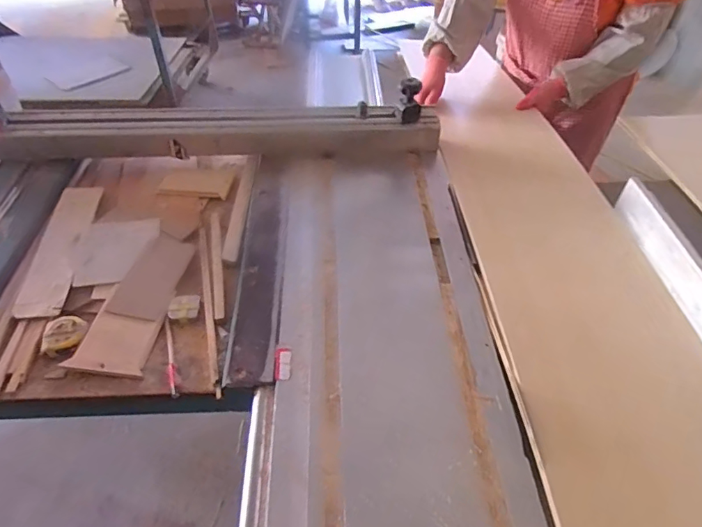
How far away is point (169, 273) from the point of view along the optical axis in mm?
772

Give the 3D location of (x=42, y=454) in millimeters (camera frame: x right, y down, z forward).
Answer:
(-842, 520, 1339)

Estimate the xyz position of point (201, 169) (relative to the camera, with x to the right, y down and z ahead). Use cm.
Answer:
(-29.3, -18.6, 96.2)

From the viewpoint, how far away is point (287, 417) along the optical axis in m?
0.58

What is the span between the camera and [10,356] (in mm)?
675

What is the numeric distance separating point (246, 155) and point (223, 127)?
6.9 centimetres

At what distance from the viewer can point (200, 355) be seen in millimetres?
669

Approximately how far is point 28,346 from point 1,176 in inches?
16.10

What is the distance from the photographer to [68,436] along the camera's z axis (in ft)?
4.46

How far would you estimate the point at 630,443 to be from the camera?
0.55 meters

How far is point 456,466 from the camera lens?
0.54 meters

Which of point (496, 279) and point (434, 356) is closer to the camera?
point (434, 356)

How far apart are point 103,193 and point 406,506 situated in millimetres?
712

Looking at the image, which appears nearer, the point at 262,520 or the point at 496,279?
the point at 262,520

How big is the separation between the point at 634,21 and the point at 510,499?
103.8 centimetres

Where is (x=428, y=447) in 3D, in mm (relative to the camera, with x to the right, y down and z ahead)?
(89, 210, 559)

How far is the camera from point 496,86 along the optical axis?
4.158 ft

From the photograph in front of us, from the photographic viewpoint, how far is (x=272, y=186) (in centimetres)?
91.3

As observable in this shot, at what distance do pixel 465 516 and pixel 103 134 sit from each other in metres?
0.97

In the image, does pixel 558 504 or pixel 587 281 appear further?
pixel 587 281

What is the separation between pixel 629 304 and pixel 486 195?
308 mm

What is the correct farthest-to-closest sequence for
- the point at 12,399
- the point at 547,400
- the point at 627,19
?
the point at 627,19, the point at 12,399, the point at 547,400

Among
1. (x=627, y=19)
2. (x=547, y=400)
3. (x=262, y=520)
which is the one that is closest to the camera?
(x=262, y=520)
